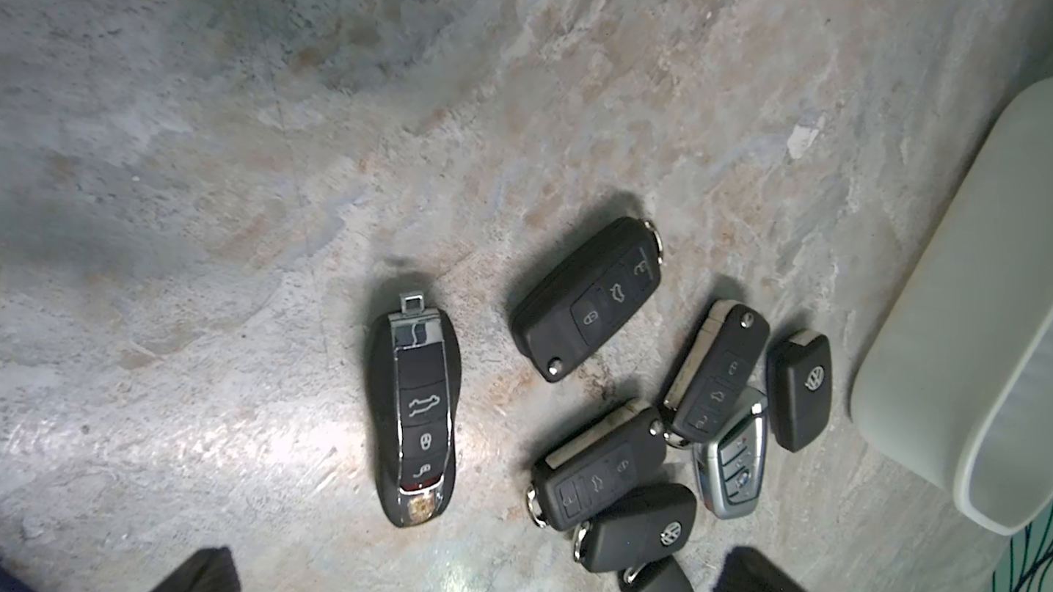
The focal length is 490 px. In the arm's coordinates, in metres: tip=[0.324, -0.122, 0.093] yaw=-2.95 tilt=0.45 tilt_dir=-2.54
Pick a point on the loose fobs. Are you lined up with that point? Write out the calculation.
Loose fobs: at (415, 407)
Going straight down, the gripper lands at: (384, 400)
Gap right in the image ~ 0.010 m
Gap up in the image ~ -0.003 m
Image right, in the arm's axes = (cos(yaw), sin(yaw)) = (cos(-2.95), sin(-2.95)) = (-0.982, -0.190)
Image up, in the arm's axes = (-sin(yaw), cos(yaw)) = (0.190, -0.982)
Move = gap right * image right + gap up * image up = 0.010 * (-0.982, -0.190) + (-0.003) * (0.190, -0.982) = (-0.010, 0.001) m
Goal = tip + move = (0.324, -0.122) + (-0.010, 0.001) = (0.314, -0.121) m
Length of the move = sqrt((-0.010)**2 + 0.001**2) = 0.010 m
Lined up (within 0.02 m)? 0.010 < 0.02, so yes
